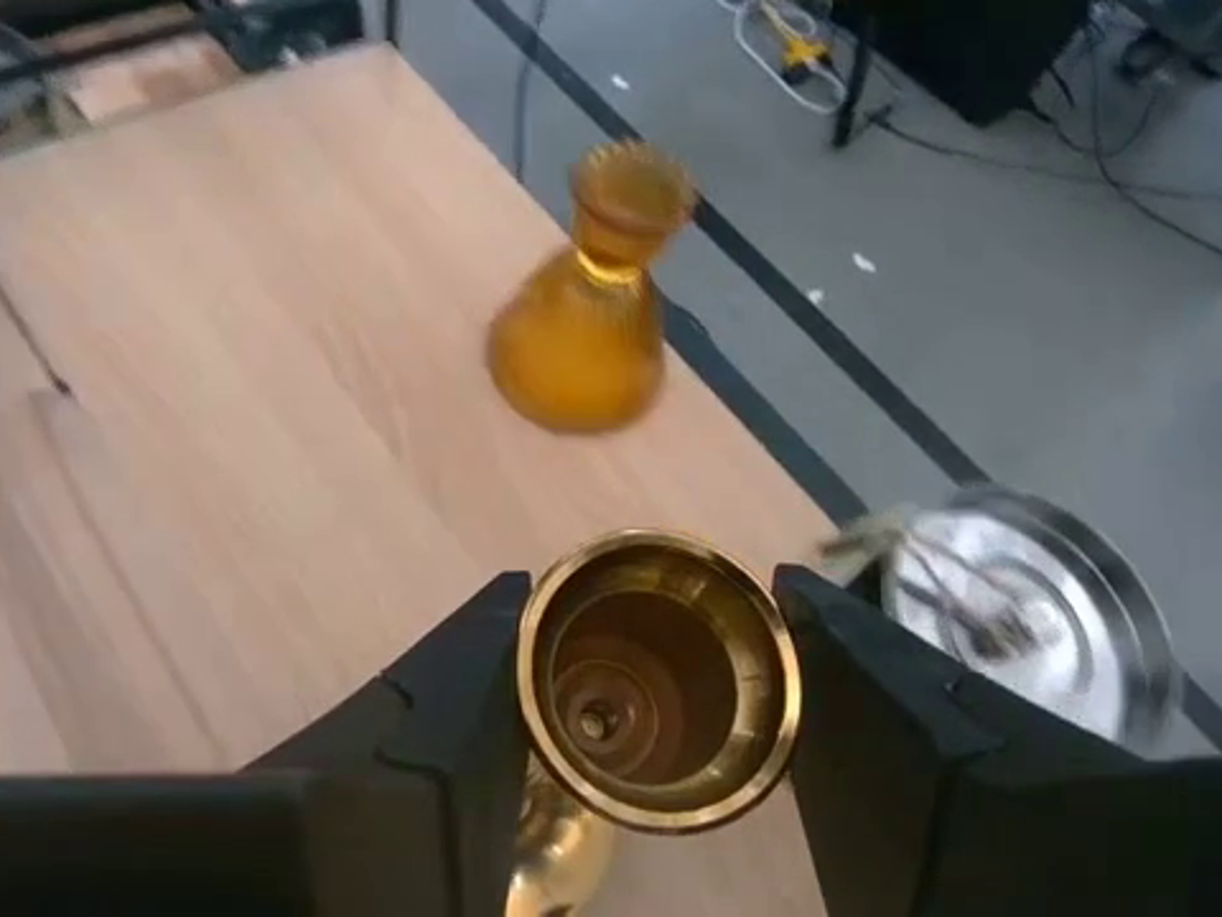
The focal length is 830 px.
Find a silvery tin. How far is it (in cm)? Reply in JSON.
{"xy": [1029, 620], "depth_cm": 19.9}
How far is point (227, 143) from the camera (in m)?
0.344
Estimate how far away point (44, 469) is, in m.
0.414
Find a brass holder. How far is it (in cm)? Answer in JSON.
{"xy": [637, 683], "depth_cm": 10.5}
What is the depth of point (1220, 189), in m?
2.153
